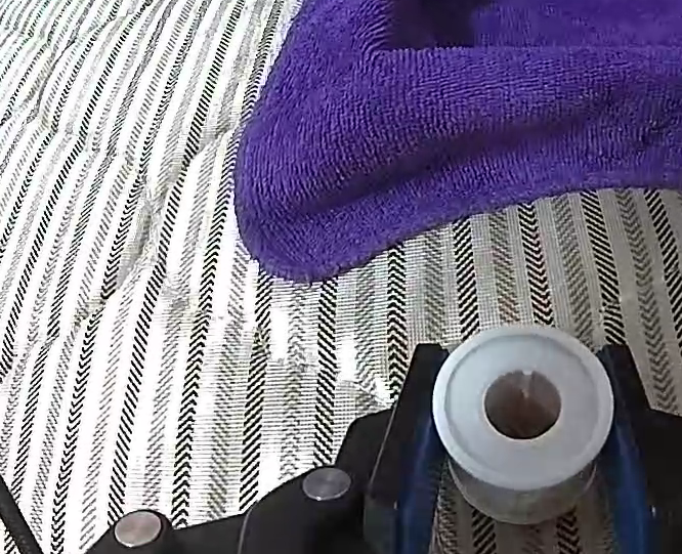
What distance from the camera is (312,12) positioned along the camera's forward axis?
0.149 meters

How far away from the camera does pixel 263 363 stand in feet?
0.462

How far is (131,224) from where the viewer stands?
6.77 inches

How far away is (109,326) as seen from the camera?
15.4 cm

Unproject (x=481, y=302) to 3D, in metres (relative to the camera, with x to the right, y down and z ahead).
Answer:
(0.031, 0.006, 0.135)

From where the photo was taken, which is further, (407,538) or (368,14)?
(368,14)

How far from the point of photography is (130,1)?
9.50 inches

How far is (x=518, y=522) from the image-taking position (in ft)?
0.352

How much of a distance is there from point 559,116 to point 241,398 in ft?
0.303

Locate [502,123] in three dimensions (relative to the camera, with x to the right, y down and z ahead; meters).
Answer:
(0.034, -0.032, 0.127)

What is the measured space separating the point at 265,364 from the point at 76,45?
16.9 centimetres

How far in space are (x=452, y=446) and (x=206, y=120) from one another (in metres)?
0.133

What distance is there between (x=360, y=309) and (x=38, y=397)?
0.289 ft

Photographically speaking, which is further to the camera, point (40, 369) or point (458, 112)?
point (40, 369)

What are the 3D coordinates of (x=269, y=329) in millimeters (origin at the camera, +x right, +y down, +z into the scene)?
(-17, 12, 145)

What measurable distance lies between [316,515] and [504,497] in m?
0.033

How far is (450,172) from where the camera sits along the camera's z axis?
0.140 metres

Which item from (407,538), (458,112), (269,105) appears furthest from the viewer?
(269,105)

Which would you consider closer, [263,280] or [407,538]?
[407,538]

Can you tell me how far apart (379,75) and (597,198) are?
0.202 ft

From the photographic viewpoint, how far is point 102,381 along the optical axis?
146mm

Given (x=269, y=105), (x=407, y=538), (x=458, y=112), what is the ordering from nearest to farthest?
(x=407, y=538)
(x=458, y=112)
(x=269, y=105)

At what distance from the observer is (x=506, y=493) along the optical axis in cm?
8.9
